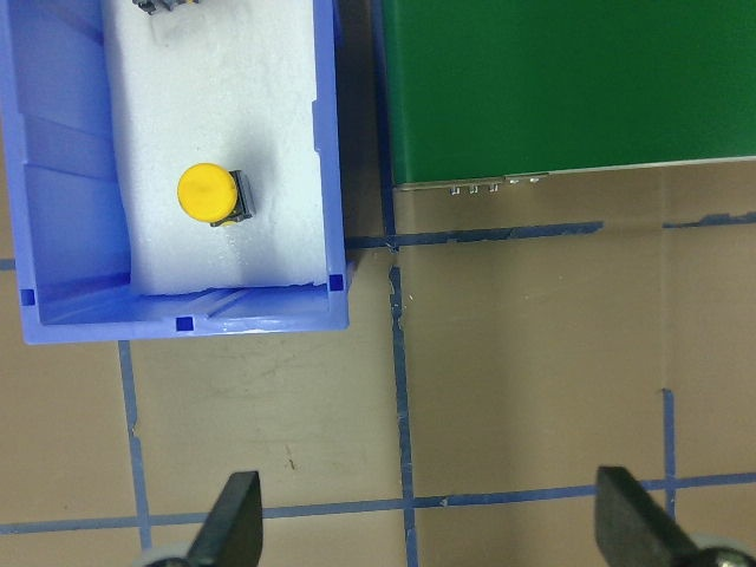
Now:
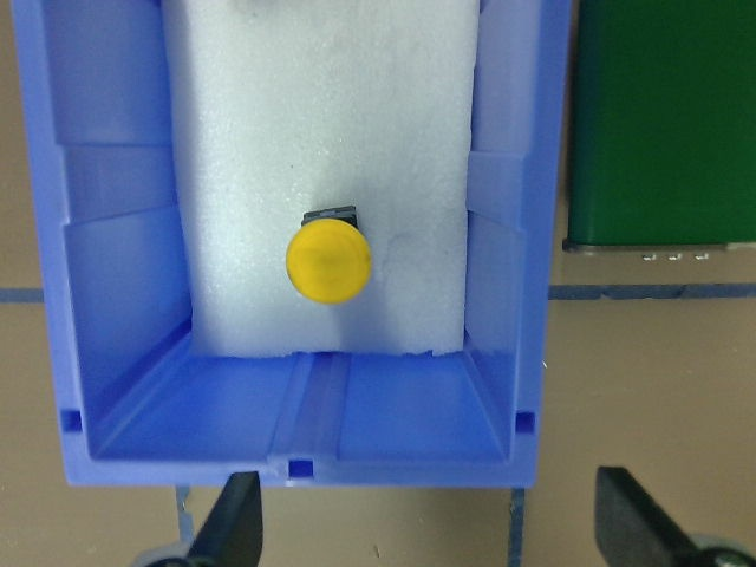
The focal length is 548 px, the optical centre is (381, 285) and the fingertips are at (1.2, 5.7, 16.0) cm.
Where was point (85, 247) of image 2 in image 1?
[40, 184]
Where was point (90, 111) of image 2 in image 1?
[45, 98]
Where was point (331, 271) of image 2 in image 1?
[206, 197]
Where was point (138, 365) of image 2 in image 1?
[84, 282]
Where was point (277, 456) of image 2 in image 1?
[168, 316]
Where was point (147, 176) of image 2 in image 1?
[92, 155]
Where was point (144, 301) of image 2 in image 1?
[89, 240]
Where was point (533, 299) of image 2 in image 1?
[329, 198]
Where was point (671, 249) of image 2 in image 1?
[466, 183]
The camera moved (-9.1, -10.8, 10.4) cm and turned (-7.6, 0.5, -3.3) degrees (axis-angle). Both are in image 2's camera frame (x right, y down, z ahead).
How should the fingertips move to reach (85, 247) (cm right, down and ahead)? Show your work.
Same point in image 1: (40, 184)
Lens distortion: small
With the camera's turn undone = (40, 184) rotated by (7.6, -0.5, 3.3) degrees = (29, 85)
Parallax in y = 85 - 247 = -162 px
Pixels from centre = 85 - 285 = -200 px
Depth = (focal length * move down - pixels from centre * move ahead) / parallax = (548 * (-10.8) - (-200) * 10.4) / (-162) = (-5918.4 - (-2080)) / (-162) = -3838.4 / (-162) = 23.7 cm
Right of the camera = (x - centre x) * depth / focal length = (85 - 381) * 23.7 / 548 = -12.8 cm
Down from the camera = (y - centre y) * depth / focal length = (247 - 285) * 23.7 / 548 = -1.6 cm
From the fingertips = (right, down, depth) - fingertips = (-12.8, -1.6, 23.7) - (1.2, 5.7, 16.0) = (-14.0, -7.3, 7.7) cm
Between the fingers? no
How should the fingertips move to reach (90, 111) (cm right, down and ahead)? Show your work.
Same point in image 1: (45, 98)
Lens distortion: small
With the camera's turn undone = (45, 98) rotated by (7.6, -0.5, 3.3) degrees = (32, -10)
Parallax in y = -10 - 111 = -121 px
Pixels from centre = -10 - 285 = -295 px
Depth = (focal length * move down - pixels from centre * move ahead) / parallax = (548 * (-10.8) - (-295) * 10.4) / (-121) = (-5918.4 - (-3068)) / (-121) = -2850.4 / (-121) = 23.6 cm
Right of the camera = (x - centre x) * depth / focal length = (90 - 381) * 23.6 / 548 = -12.5 cm
Down from the camera = (y - centre y) * depth / focal length = (111 - 285) * 23.6 / 548 = -7.5 cm
From the fingertips = (right, down, depth) - fingertips = (-12.5, -7.5, 23.6) - (1.2, 5.7, 16.0) = (-13.7, -13.2, 7.6) cm
Between the fingers? no
